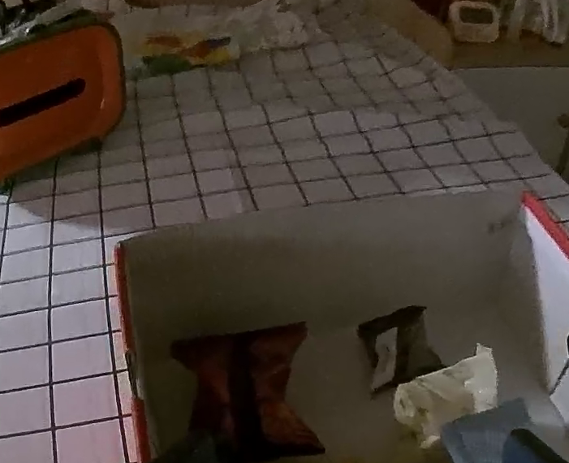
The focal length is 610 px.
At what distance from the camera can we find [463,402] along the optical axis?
1.104 ft

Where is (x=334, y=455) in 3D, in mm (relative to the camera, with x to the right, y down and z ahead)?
(29, 135, 349)

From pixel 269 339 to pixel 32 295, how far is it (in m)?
0.217

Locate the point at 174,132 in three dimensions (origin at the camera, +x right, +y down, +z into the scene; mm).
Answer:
(-123, -110, 661)

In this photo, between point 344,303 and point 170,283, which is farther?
point 344,303

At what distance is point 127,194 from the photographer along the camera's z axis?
56.8cm

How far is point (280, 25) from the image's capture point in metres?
0.808

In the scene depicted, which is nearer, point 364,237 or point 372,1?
point 364,237

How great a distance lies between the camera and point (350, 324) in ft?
1.387

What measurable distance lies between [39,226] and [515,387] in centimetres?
42.8

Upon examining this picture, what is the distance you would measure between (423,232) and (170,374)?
7.56 inches

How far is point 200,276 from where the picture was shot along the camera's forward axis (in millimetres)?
375

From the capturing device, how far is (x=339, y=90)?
2.441 ft

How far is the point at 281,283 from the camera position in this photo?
39.2 cm

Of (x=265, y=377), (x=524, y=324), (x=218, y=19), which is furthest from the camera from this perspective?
(x=218, y=19)

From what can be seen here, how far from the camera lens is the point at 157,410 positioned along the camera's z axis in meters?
0.358

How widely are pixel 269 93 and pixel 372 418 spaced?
0.470 metres

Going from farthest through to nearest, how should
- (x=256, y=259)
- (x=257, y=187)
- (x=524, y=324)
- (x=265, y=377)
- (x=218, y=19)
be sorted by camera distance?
(x=218, y=19)
(x=257, y=187)
(x=524, y=324)
(x=256, y=259)
(x=265, y=377)

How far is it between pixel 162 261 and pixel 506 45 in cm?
70.7

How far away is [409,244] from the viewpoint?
403mm

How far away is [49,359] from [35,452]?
7.9 cm

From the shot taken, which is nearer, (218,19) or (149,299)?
(149,299)

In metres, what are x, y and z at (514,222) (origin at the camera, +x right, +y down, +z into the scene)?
(0.163, -0.008, 0.412)
